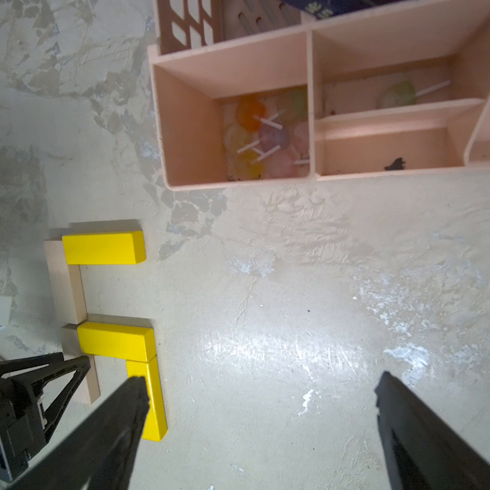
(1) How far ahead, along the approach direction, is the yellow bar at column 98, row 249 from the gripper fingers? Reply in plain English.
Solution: Depth-wise, along the approach, the yellow bar at column 98, row 249 lies in front of the fingers by 187 mm.
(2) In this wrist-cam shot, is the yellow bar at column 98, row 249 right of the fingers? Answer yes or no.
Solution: No.
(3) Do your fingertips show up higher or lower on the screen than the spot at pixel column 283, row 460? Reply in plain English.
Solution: The fingertips are higher in the image.
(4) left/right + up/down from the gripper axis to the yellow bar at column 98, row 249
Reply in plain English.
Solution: To line the gripper up with the yellow bar at column 98, row 249 in its own frame, it should move 170 mm to the left and 43 mm down.
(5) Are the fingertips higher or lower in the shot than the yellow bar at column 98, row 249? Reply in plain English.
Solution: In the shot, the fingertips appear lower than the yellow bar at column 98, row 249.
